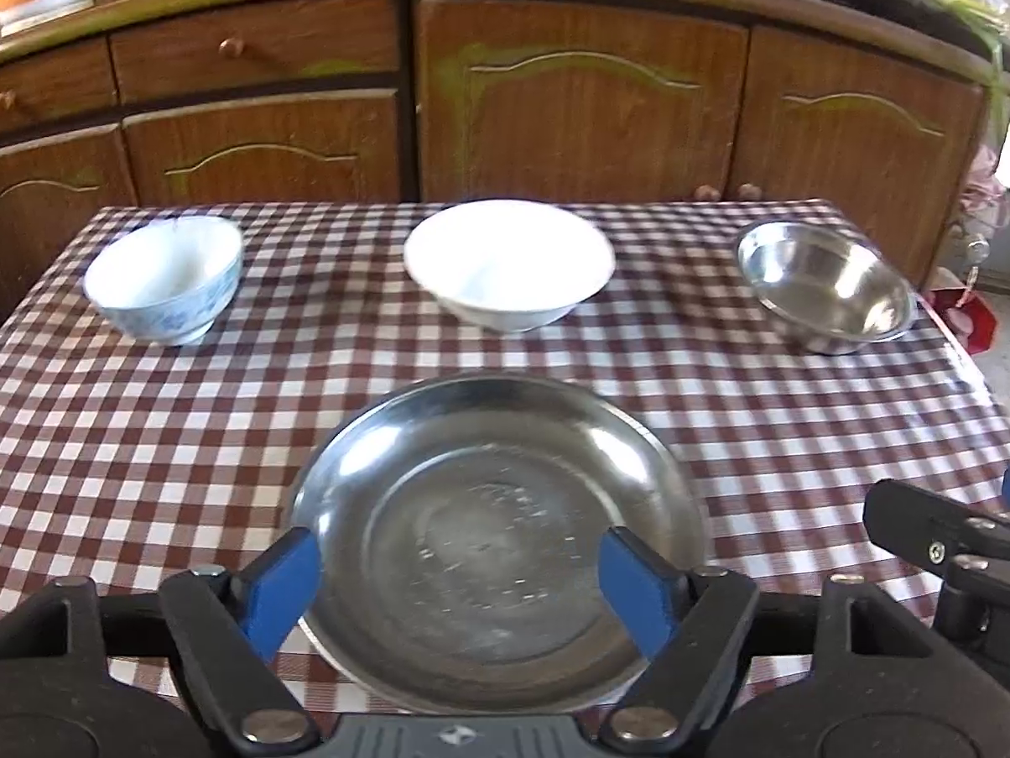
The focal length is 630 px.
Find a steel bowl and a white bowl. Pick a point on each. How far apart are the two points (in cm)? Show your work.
Steel bowl: pixel (825, 287), depth ≈ 49.3 cm
White bowl: pixel (508, 264), depth ≈ 50.0 cm
Difference across the image ≈ 29.2 cm
Depth difference = 50.0 - 49.3 = 0.7 cm
Distance = sqrt(difference across the image^2 + depth difference^2) = sqrt(29.2^2 + 0.7^2) = 29.2 cm
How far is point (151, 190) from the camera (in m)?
0.731
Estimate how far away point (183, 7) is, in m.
0.572
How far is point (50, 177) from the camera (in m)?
0.704
